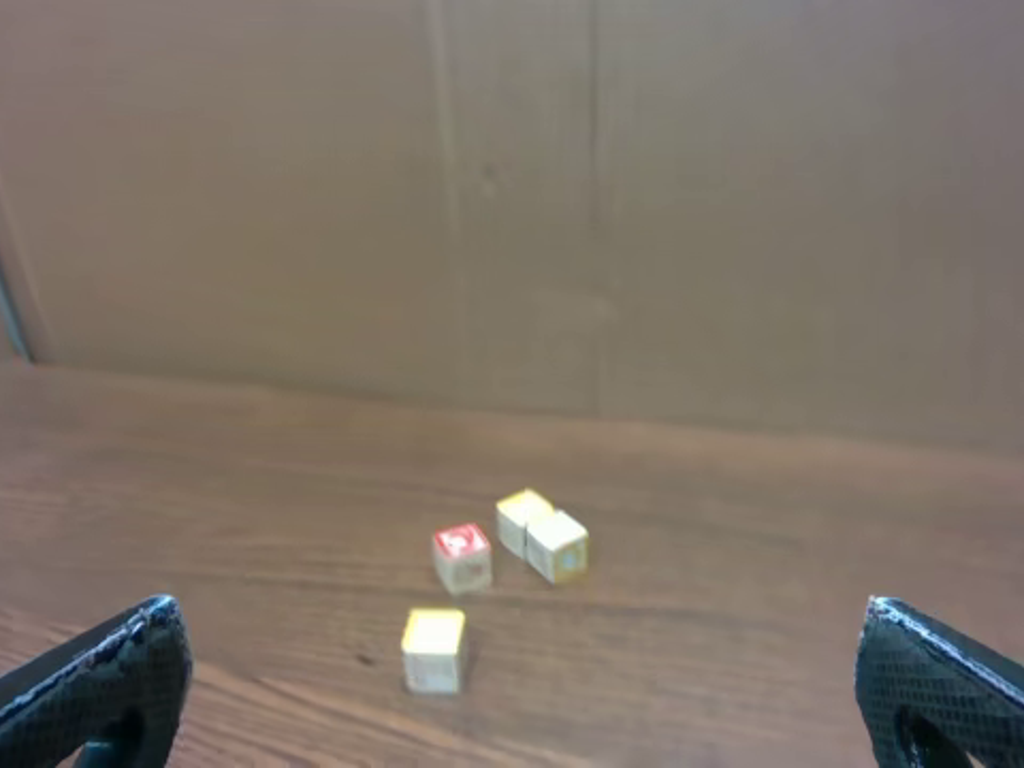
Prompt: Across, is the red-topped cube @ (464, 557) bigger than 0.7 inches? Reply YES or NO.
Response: YES.

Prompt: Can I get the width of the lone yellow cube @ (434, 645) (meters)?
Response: Approx. 0.033 meters.

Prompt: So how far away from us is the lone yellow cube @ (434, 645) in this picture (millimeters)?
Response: Approx. 368 millimeters.

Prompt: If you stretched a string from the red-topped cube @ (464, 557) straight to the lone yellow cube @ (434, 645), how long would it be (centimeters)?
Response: Approx. 8.1 centimeters.

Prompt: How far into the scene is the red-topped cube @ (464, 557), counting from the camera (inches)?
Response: Approx. 17.5 inches.

